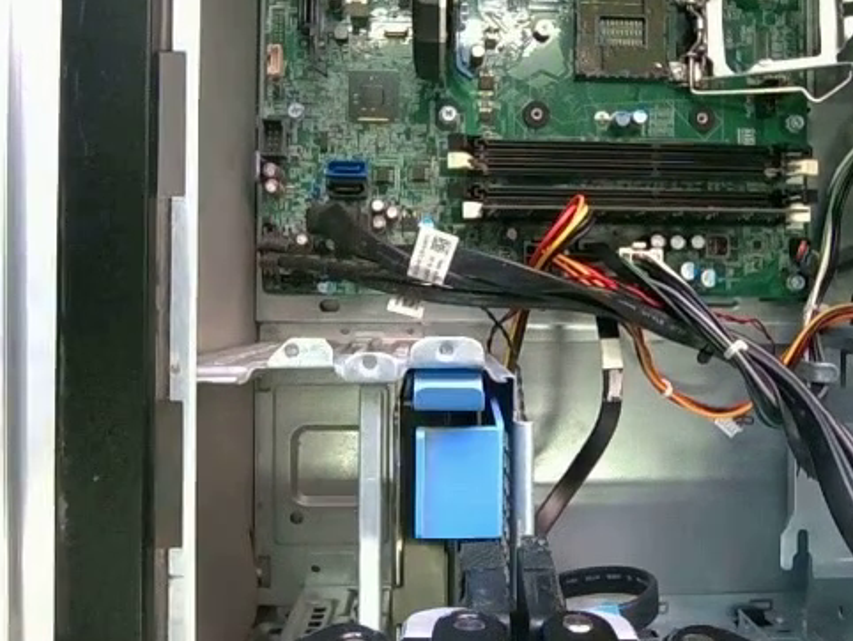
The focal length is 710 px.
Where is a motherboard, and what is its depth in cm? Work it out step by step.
Position in the image: (480, 30)
Endpoints: (262, 79), (770, 79)
Apparent span = 770 - 262 = 508 px
Real span ≈ 22.3 cm
Depth = focal length × real span / apparent span = 710 × 22.3 / 508 = 31.2 cm
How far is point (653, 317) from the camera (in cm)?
25.3
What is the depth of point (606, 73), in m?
0.309
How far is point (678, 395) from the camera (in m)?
0.310
